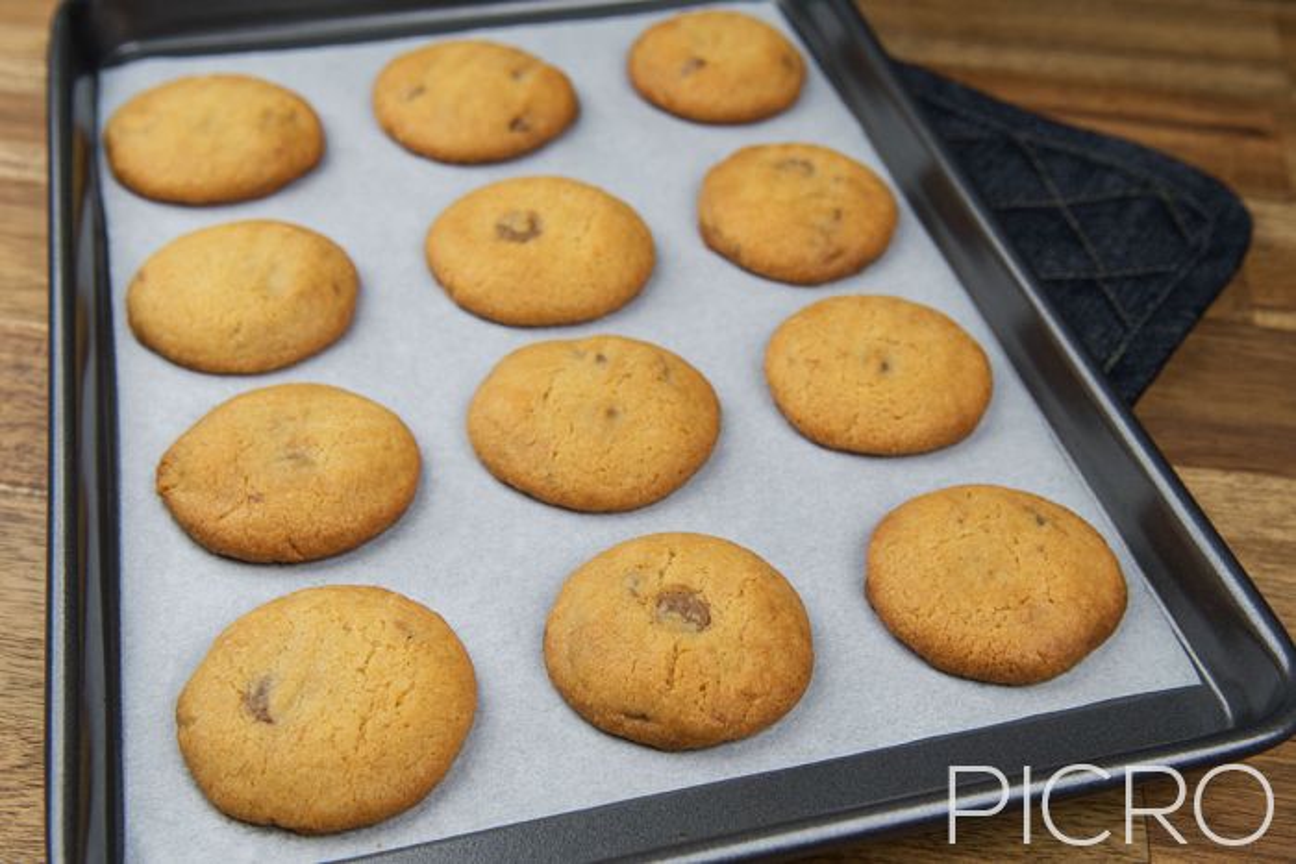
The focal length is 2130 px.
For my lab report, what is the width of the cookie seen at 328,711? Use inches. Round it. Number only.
3

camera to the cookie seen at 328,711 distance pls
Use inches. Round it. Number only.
18

